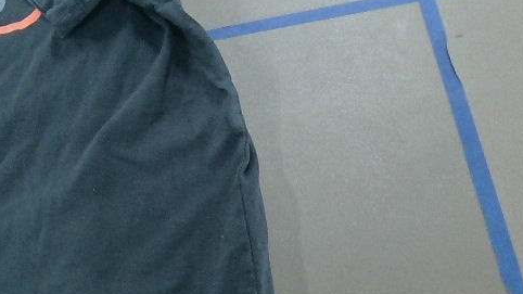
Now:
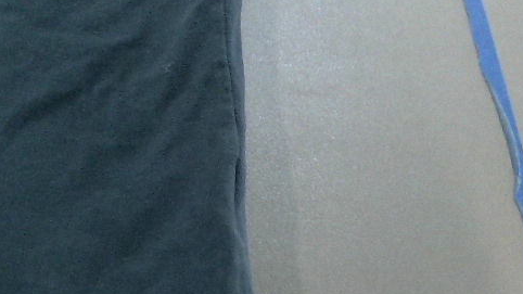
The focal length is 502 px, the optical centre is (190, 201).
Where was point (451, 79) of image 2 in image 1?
[474, 292]
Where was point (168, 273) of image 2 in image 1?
out of view
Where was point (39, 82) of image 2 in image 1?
out of view
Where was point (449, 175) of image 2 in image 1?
out of view
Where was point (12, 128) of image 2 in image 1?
out of view
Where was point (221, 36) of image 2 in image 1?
[253, 285]
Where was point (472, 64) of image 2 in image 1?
[494, 272]
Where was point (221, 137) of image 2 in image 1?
out of view
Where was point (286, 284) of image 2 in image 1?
out of view
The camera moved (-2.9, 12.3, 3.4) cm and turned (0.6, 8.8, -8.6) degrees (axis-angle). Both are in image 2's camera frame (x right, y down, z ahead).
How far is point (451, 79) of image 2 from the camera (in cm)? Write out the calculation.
In image 1: (474, 292)
Lens distortion: small
Without the rotation = (474, 292) rotated by (-0.6, -8.8, 8.6) degrees = (365, 324)
Parallax in y = 324 - 79 = 245 px
Pixels from centre = 324 - 201 = 123 px
Depth = (focal length · move down - pixels from centre · move ahead) / parallax = (502 · 12.3 - 123 · 3.4) / 245 = (6174.6 - 418.2) / 245 = 5756.4 / 245 = 23.5 cm
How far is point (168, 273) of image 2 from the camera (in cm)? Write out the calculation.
In image 1: out of view, so can't triangulate
Depth ≈ 19.0 cm
